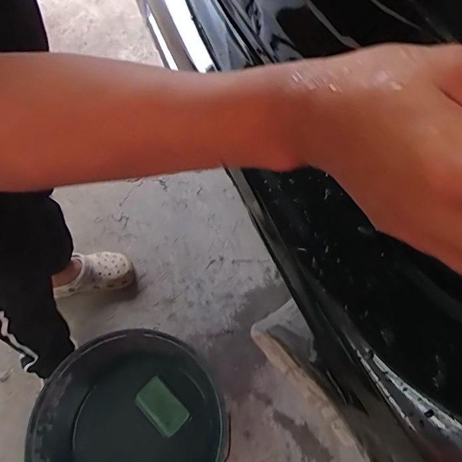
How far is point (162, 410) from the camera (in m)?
0.76
